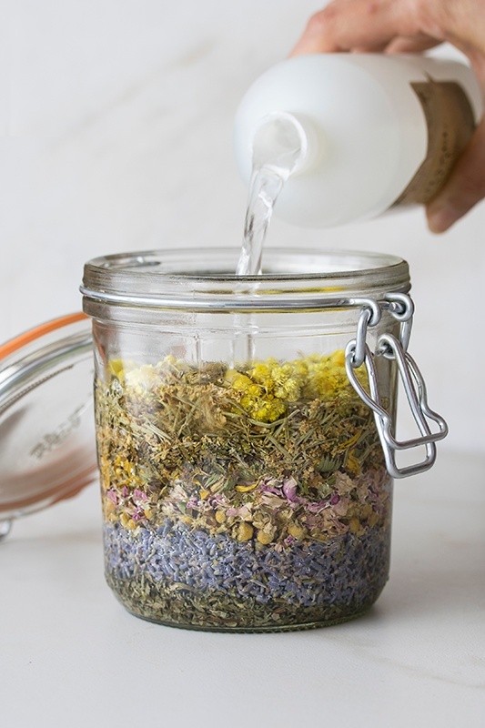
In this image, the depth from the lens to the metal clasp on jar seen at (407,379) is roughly 50.4 cm.
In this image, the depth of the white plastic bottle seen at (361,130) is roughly 57.5 cm.
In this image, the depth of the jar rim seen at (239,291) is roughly 50.6 cm.
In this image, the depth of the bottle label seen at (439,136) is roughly 61.8 cm.
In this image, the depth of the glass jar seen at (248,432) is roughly 50.9 cm.
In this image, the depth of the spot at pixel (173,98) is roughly 82.4 cm.
